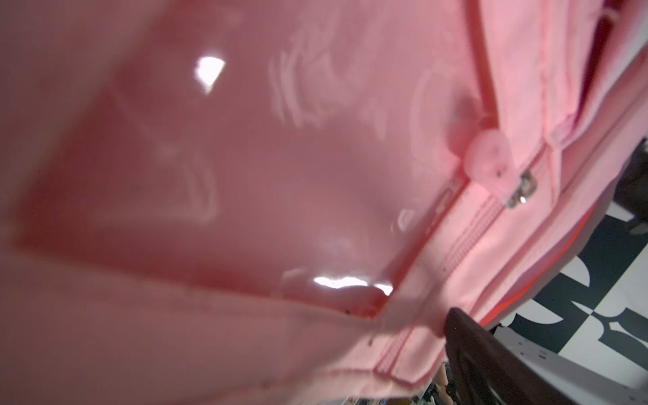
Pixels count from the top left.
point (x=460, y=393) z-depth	82 mm.
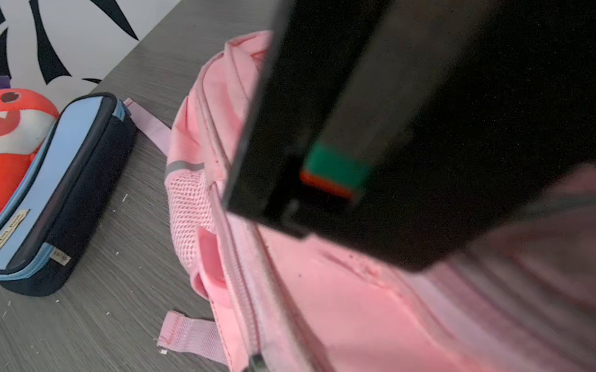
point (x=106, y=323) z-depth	251 mm.
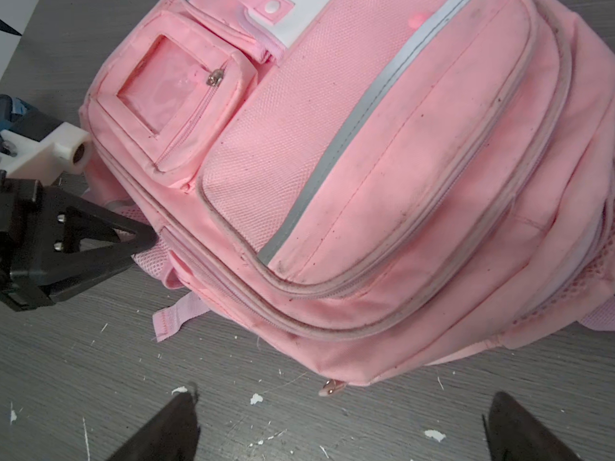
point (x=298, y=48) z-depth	212 mm.
